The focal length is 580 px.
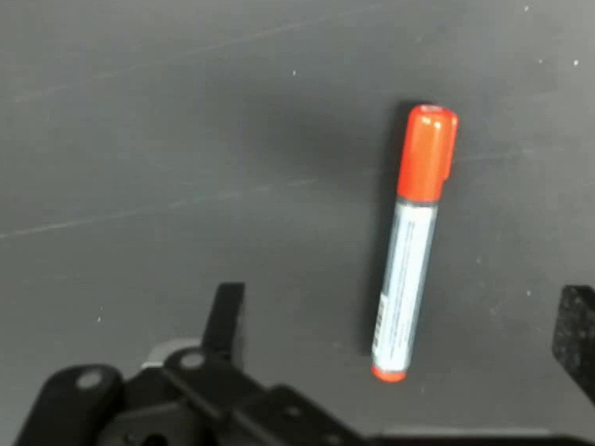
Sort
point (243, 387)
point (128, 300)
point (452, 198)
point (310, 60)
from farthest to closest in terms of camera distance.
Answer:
point (128, 300), point (452, 198), point (310, 60), point (243, 387)

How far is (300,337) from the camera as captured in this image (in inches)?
11.53

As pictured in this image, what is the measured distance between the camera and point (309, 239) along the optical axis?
0.269 meters

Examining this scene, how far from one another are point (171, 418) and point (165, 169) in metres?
0.164

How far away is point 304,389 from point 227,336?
0.635 feet

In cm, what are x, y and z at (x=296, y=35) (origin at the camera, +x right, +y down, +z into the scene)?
(-0.1, -7.5, 23.2)

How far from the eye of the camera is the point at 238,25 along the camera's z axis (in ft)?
0.760

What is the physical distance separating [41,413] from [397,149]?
0.609 feet

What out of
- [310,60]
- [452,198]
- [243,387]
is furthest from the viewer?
[452,198]

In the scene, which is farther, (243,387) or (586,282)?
(586,282)

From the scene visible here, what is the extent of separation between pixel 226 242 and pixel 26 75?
0.366 feet

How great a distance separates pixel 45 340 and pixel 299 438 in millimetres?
258

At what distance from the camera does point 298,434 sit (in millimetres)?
86

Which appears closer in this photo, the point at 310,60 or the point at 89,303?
the point at 310,60

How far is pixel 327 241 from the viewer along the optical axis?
0.269 metres

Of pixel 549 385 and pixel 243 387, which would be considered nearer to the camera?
pixel 243 387

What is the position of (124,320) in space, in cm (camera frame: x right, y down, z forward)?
(-8.9, 5.0, 29.5)

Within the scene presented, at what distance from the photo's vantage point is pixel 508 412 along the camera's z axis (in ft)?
1.002

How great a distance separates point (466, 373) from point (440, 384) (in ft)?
0.048

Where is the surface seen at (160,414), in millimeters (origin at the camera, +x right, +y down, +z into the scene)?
(-27, 37, 111)

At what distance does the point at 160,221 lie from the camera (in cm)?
27.0

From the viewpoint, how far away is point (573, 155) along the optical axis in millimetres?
245

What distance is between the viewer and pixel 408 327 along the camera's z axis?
270 mm
